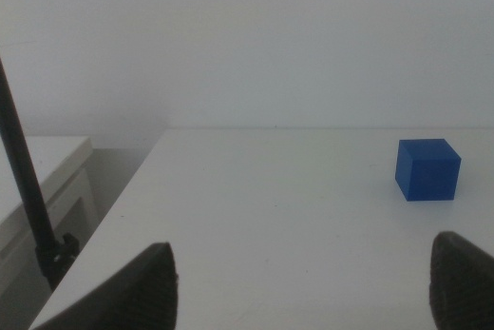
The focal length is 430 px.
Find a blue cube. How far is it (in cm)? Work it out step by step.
Position in the image: (427, 169)
Endpoints: (395, 170), (459, 170)
Span in pixels = 459 - 395 = 64 px
Real span ≈ 6.9 cm
Distance from the camera = focal length · real span / span in pixels = 430 · 6.9 / 64 = 46.4 cm
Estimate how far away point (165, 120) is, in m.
0.652
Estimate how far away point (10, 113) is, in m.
0.398
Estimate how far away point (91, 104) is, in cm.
64.2
